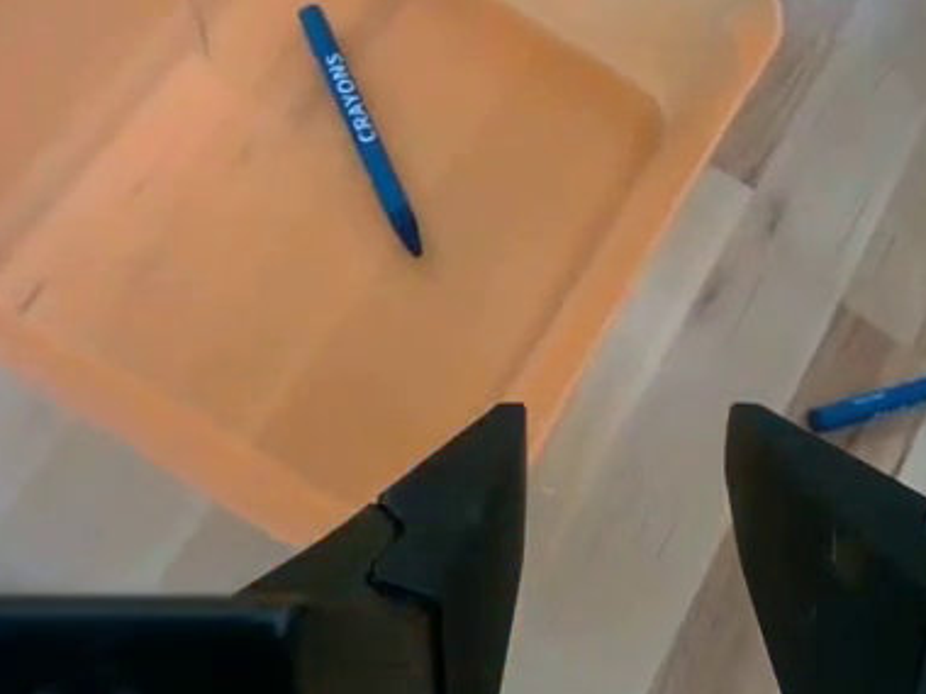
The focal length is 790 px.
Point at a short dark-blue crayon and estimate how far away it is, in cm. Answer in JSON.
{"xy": [361, 130], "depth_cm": 24.6}
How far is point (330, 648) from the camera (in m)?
0.036
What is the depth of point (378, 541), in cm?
6.7
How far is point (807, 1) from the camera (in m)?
0.297
